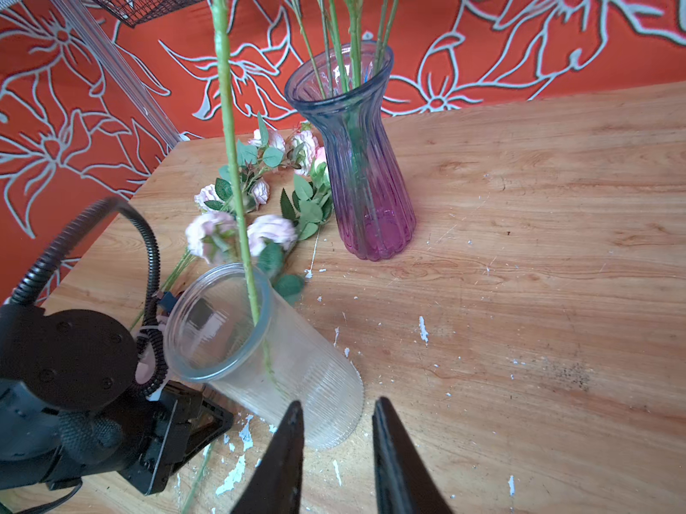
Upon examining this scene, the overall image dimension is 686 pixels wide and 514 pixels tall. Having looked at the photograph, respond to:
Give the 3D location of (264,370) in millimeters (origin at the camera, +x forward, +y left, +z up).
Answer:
(167, 45, -61)

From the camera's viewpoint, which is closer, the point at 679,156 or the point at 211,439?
the point at 211,439

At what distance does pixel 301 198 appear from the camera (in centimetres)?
47.9

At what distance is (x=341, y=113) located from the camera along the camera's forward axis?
23.9 centimetres

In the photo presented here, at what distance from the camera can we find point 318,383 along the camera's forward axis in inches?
8.70

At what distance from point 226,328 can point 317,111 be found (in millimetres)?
174

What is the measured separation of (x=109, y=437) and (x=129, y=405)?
0.030 metres

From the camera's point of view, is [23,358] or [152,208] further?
[152,208]

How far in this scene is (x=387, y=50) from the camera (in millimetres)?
240

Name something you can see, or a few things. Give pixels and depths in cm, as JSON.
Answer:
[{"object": "purple vase", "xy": [365, 178], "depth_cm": 30.4}]

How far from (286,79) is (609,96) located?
577mm

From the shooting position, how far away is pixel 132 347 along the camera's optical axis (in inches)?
7.60

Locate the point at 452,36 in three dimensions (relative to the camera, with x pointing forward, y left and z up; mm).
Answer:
(473, -182, 346)

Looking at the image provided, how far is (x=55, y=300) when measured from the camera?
1.849 feet

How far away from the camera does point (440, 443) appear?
0.269m

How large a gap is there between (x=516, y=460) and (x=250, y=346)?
246mm

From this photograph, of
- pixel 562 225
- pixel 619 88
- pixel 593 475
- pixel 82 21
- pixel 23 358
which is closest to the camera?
pixel 23 358

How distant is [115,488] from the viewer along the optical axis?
329 millimetres
